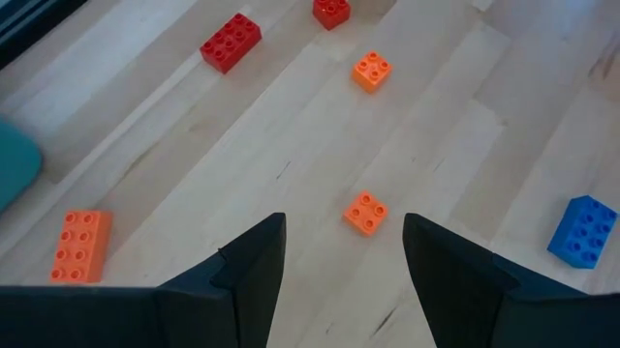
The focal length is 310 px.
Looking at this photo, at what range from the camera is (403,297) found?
0.292m

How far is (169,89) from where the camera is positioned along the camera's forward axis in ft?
1.118

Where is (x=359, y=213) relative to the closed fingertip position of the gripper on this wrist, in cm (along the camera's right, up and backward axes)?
(3.3, -1.4, -18.0)

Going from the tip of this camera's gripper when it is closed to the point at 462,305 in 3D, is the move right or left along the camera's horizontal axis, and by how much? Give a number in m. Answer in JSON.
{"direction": "right", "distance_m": 0.023}

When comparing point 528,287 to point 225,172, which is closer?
point 528,287

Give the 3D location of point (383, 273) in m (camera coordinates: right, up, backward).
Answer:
(0.067, -0.091, -0.297)

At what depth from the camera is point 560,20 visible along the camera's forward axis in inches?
15.17

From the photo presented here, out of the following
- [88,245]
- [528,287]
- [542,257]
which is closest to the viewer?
[528,287]

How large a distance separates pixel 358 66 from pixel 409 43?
0.084 metres

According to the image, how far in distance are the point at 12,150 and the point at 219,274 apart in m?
0.332

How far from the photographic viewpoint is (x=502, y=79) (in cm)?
35.9

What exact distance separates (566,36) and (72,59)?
58.1 centimetres

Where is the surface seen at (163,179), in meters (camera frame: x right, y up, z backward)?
(-0.150, -0.002, -0.314)

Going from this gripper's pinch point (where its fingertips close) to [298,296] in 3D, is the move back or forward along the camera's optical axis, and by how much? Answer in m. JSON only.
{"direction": "forward", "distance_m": 0.179}

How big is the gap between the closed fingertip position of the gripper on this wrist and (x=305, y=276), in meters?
0.199

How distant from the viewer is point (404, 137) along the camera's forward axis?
13.21 inches

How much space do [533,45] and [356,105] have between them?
0.234 metres

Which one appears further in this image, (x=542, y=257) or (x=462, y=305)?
(x=542, y=257)

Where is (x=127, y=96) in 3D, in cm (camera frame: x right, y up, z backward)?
(-20.1, 8.8, -33.7)

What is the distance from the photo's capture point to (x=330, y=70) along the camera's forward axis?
0.354 meters

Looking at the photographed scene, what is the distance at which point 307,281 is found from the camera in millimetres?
292

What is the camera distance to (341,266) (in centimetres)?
29.7

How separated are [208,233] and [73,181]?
0.487 ft

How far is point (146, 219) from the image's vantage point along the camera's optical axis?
30.2cm

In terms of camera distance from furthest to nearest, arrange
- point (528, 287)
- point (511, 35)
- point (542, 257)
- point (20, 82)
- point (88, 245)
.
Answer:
point (511, 35) → point (20, 82) → point (542, 257) → point (88, 245) → point (528, 287)

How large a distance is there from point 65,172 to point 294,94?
0.811 feet

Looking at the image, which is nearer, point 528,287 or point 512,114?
point 528,287
